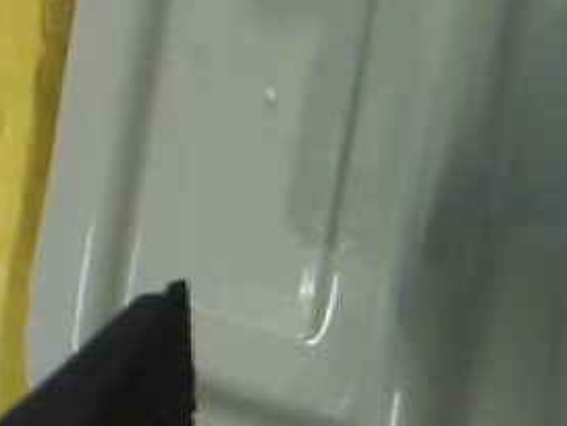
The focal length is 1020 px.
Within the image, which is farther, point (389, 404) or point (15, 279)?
point (15, 279)

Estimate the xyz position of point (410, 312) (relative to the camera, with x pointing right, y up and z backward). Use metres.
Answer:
(0.018, -0.014, -0.148)

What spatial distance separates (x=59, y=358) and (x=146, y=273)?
0.025 metres

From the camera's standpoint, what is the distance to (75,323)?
0.616 feet

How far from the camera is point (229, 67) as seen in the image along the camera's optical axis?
171mm

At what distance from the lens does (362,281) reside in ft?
0.500

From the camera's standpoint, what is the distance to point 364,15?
0.508ft

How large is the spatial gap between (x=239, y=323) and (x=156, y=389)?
0.059m

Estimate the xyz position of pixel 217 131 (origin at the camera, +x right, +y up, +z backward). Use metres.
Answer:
(-0.011, 0.014, -0.172)

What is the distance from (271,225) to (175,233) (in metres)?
0.020

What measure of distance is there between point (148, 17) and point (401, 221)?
0.207ft

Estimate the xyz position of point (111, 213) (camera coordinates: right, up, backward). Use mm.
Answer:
(-30, 0, -184)

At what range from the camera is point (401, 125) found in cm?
15.0

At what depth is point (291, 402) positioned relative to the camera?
15.9cm

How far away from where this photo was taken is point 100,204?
0.186m

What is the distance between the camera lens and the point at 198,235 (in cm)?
17.3

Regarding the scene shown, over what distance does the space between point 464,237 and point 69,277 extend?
78 mm

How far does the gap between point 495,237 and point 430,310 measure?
1.4cm

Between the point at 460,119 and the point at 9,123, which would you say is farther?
the point at 9,123

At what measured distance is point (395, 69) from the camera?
15.1 cm
